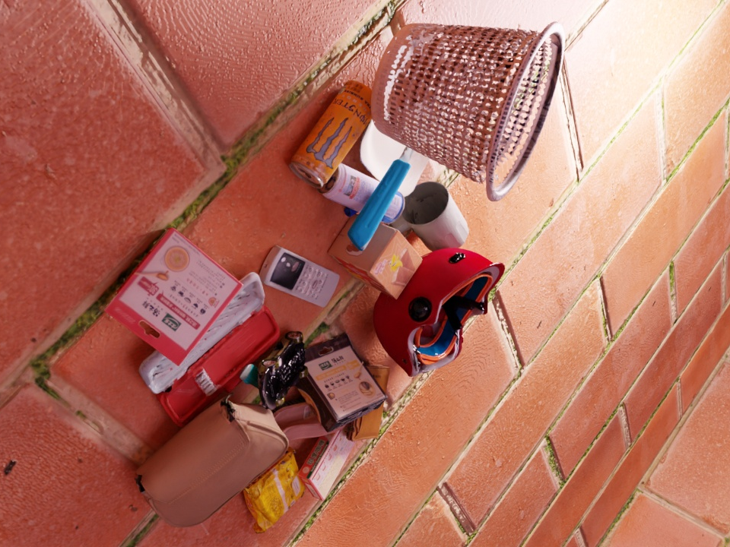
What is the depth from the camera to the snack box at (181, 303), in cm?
84.4
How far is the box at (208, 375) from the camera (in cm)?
94.6
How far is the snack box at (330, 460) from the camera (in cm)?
119.7
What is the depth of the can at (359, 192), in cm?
101.3
